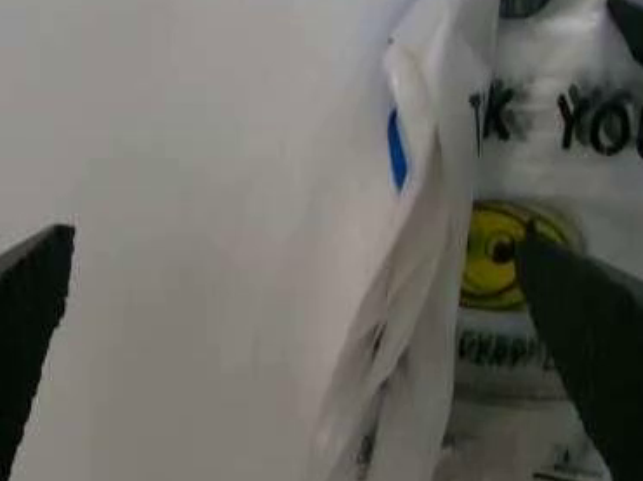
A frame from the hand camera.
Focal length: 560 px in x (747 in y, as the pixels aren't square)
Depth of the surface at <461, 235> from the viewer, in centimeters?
38.3 cm

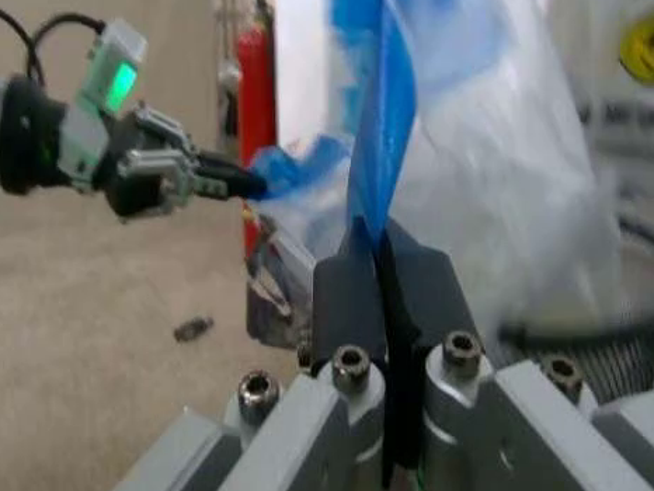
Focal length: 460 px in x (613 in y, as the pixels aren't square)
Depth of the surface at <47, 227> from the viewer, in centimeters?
130.1 cm

